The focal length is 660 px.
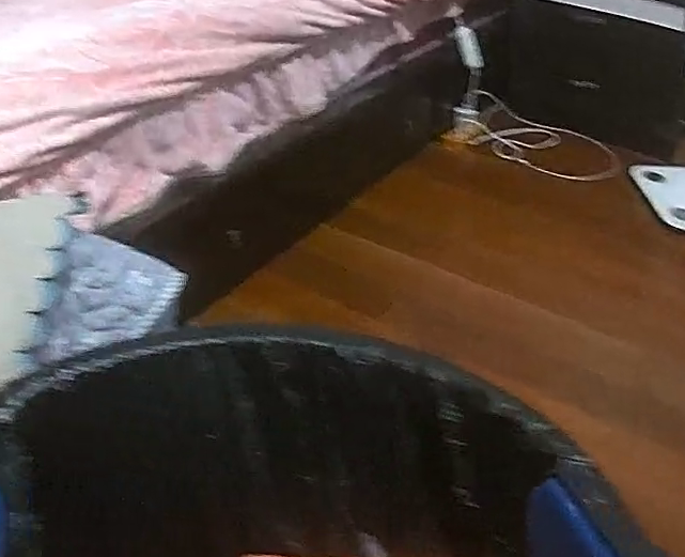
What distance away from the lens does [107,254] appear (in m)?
0.579

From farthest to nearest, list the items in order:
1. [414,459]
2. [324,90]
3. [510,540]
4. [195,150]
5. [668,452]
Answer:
[324,90]
[195,150]
[668,452]
[414,459]
[510,540]

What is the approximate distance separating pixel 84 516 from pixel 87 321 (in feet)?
0.835

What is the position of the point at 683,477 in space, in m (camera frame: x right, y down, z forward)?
(0.513, 0.287, 0.851)

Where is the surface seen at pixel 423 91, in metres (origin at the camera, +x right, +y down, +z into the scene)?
(0.205, -0.457, 1.565)

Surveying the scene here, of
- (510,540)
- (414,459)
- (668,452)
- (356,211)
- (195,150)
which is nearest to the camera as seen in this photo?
(510,540)

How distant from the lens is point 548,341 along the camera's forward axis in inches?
43.38

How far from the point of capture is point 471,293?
3.974 feet

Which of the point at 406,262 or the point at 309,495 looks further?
the point at 406,262

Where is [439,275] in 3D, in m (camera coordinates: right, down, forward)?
(0.188, -0.006, 1.260)

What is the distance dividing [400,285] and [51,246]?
82.8cm

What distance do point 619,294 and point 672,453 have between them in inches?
14.97

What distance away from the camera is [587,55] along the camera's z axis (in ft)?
5.275

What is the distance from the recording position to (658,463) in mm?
876

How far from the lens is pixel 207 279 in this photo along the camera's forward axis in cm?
114.2

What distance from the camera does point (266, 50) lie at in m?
1.104

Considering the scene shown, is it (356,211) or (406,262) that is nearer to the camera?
(406,262)

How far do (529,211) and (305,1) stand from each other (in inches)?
26.22

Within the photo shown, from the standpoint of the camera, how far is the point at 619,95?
5.305ft

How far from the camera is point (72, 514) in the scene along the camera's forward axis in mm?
329

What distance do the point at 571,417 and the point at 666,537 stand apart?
24.9cm

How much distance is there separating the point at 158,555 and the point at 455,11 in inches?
60.04

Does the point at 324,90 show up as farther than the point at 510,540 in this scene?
Yes
